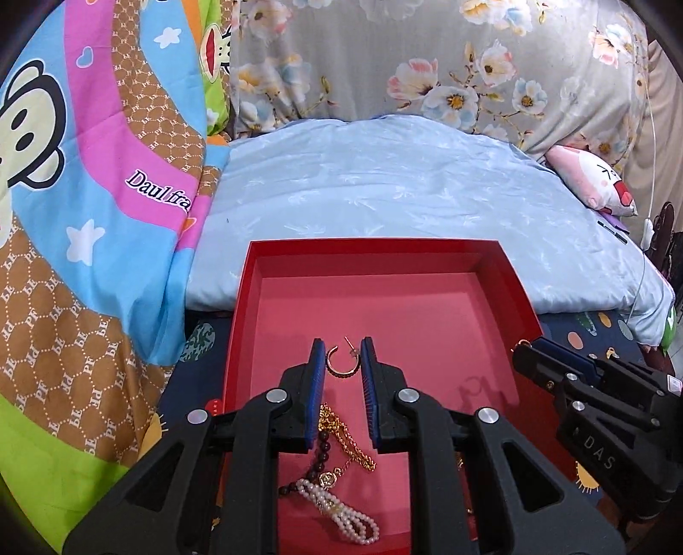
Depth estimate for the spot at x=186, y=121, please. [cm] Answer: Approximately 36.6cm.
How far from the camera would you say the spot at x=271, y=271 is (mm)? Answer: Its depth is about 241mm.
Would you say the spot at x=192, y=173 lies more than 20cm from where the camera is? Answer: yes
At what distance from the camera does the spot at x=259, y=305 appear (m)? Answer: It's about 0.230m away.
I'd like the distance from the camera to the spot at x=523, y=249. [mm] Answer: Looks like 321mm.
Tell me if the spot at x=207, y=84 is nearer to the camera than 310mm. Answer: no
